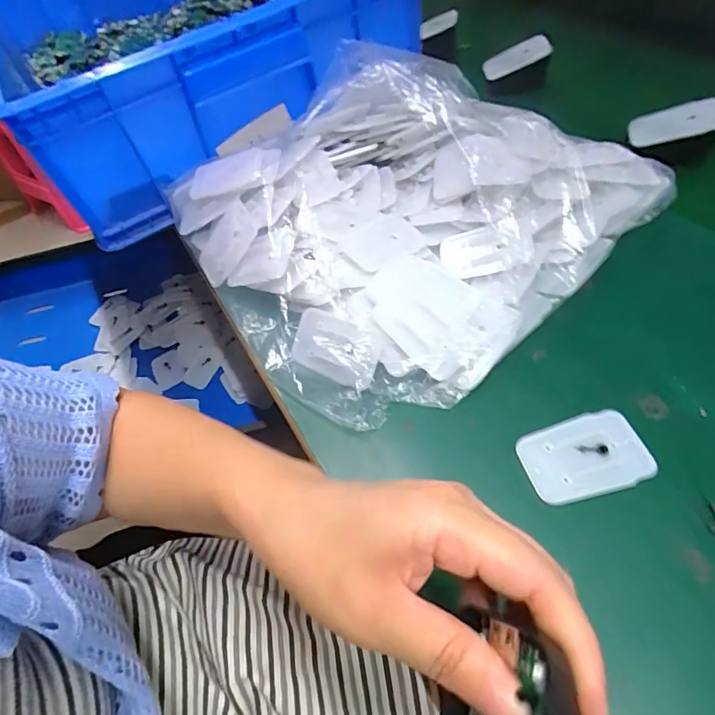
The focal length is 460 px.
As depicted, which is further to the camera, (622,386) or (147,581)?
(147,581)

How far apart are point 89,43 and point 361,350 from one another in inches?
31.80

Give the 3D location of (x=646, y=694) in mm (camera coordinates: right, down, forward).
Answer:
(131, 153, 208)

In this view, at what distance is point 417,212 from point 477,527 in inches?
11.80

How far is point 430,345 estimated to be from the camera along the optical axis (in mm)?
308

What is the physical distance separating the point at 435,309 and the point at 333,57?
0.798ft

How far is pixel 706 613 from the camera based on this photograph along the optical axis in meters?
0.219

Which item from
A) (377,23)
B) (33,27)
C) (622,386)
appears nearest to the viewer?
(622,386)

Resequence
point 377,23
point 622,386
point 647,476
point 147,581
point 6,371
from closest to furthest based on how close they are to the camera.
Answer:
point 6,371
point 647,476
point 622,386
point 147,581
point 377,23

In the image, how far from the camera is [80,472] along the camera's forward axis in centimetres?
24.9

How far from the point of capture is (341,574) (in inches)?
5.97

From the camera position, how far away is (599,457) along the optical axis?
0.875 ft

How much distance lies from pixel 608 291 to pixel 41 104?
43.8 centimetres

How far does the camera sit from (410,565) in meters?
0.154

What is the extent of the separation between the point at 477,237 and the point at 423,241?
0.043 m

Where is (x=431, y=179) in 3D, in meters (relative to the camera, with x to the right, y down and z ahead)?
(0.068, -0.163, 0.419)

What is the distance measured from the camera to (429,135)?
42.3 centimetres

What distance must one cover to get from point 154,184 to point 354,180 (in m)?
0.184

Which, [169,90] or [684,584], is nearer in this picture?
[684,584]

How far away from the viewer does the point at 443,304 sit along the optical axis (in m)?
0.326

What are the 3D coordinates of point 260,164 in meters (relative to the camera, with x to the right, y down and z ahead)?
(-0.082, -0.163, 0.386)

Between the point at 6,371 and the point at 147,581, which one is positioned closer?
the point at 6,371

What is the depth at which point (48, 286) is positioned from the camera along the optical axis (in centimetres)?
86.2
